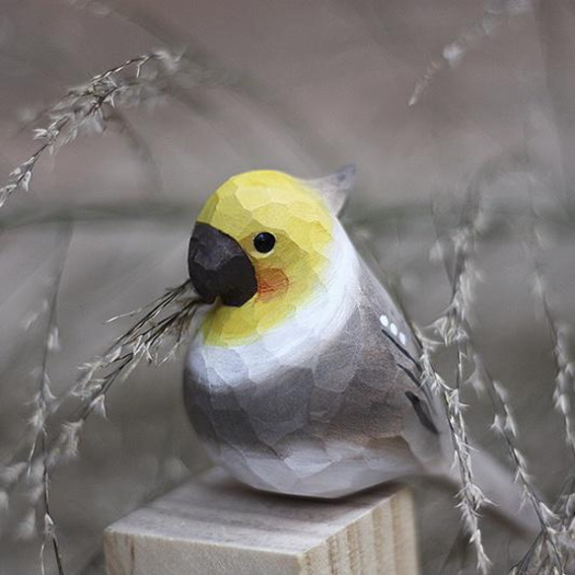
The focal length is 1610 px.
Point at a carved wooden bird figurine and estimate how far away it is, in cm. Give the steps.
Location: (306, 350)
Edges: (220, 187), (377, 483)
Span in pixels = sqrt((377 - 220)**2 + (483 - 187)**2) = 335 px
Actual span ~ 6.2 cm
Distance = focal length * actual span / span in pixels = 1610 * 6.2 / 335 = 29.8 cm
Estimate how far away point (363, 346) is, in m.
0.30
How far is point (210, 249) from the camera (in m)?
0.30
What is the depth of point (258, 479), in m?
0.30
